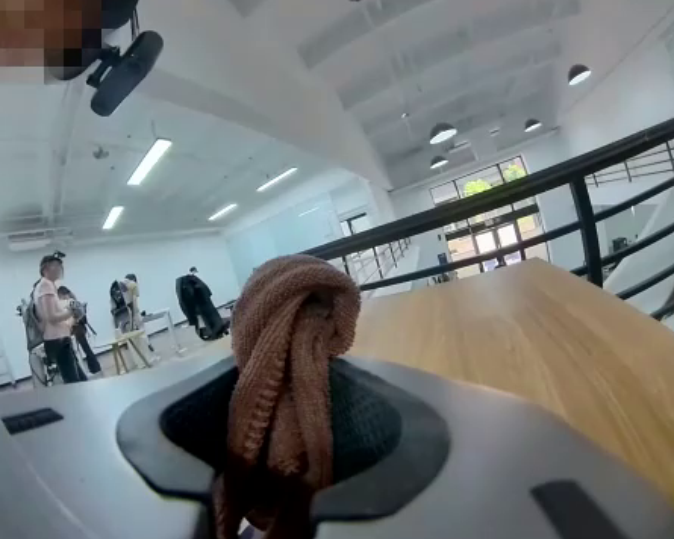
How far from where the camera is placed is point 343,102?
4275mm

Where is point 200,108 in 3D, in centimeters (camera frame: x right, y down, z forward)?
(-93.2, -115.4, 119.0)

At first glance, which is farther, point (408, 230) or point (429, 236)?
point (429, 236)

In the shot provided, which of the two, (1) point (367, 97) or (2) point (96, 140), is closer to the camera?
(2) point (96, 140)

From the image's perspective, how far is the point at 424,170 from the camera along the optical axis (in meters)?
7.336

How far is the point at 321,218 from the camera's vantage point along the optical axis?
21.368 feet

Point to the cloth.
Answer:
(288, 333)

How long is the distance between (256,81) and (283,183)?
5.044 metres

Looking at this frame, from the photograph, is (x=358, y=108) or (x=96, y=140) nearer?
(x=96, y=140)

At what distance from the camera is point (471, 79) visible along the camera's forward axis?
4.150 meters

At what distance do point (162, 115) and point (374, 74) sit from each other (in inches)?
161.38

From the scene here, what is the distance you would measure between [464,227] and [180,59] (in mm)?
9835

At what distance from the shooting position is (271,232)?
679.0 centimetres

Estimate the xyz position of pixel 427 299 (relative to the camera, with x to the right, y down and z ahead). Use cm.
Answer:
(31.7, 10.5, 80.9)

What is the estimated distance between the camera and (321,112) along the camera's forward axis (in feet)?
10.090

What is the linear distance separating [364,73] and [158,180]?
5404mm

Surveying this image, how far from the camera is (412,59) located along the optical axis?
3.392 metres

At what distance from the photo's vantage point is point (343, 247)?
41.41 inches
